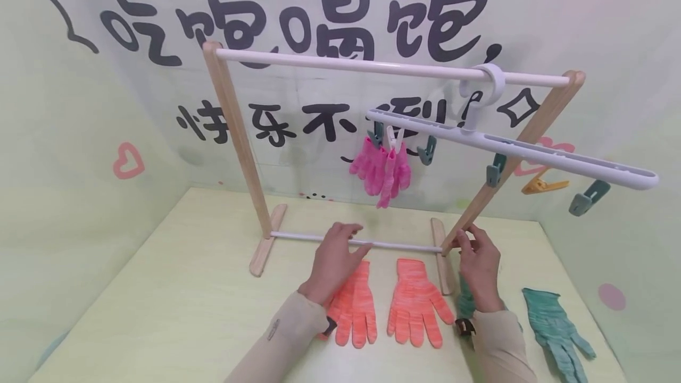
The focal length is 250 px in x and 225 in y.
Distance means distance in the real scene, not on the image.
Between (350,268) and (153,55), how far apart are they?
0.53m

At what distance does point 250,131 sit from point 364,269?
1.388 ft

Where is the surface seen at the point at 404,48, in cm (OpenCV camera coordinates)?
(8.7, -24.9, 40.5)

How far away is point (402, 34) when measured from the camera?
15.44 inches

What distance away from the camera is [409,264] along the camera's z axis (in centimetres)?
59.2

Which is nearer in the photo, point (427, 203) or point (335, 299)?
point (335, 299)

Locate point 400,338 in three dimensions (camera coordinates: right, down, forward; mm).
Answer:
(96, 310, 478)

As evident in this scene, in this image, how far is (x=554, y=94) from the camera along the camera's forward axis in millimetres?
314

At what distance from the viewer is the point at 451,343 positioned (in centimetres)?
47.5

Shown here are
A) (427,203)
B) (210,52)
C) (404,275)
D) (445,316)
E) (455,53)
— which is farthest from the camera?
(427,203)

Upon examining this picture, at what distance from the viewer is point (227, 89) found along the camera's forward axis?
0.34 meters

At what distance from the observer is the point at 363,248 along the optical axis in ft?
1.57

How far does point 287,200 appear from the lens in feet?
2.39

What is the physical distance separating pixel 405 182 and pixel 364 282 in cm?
25.4

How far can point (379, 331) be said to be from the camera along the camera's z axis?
48.5cm

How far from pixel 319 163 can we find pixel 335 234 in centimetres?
22.0

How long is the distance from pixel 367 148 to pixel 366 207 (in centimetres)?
25.4

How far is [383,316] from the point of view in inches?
19.87

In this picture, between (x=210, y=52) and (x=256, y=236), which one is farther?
(x=256, y=236)

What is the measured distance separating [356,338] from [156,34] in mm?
670

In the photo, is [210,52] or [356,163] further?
[356,163]

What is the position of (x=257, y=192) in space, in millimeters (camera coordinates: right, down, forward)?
(-182, 6, 502)

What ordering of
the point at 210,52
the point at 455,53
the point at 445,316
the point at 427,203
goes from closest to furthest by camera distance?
the point at 210,52
the point at 455,53
the point at 445,316
the point at 427,203
